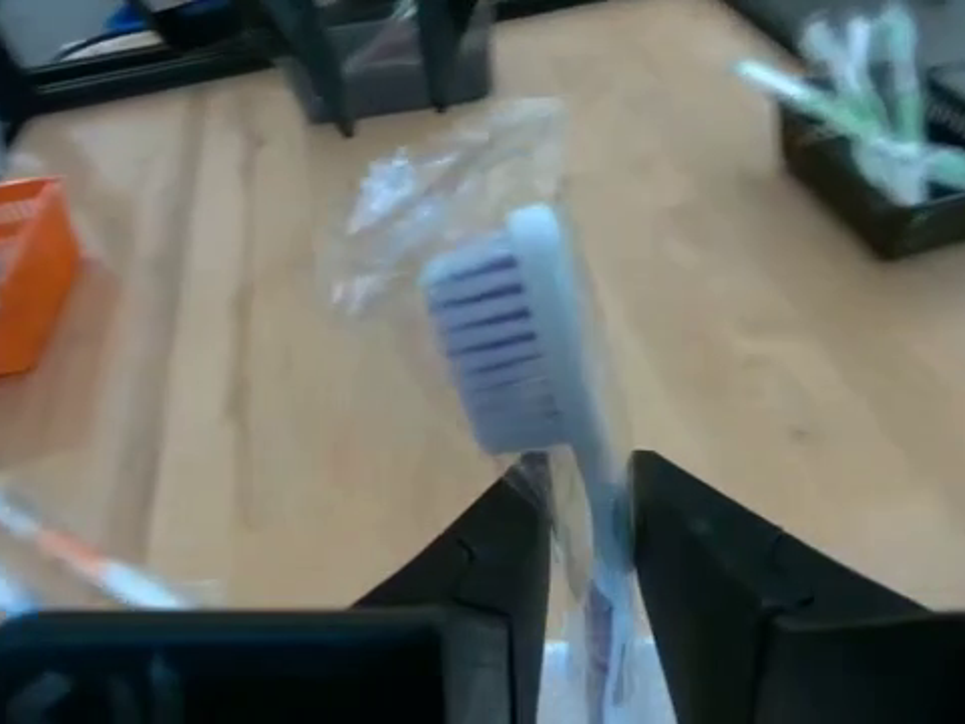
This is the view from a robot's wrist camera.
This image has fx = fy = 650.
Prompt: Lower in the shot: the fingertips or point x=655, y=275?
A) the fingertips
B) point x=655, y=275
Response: A

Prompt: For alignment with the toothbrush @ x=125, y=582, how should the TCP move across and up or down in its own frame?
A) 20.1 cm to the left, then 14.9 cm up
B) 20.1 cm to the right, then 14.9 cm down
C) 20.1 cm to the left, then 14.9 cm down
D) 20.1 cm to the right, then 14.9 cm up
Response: C

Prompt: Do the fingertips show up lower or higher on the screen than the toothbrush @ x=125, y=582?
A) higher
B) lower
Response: A

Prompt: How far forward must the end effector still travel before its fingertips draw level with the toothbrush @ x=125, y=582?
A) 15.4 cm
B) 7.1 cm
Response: A

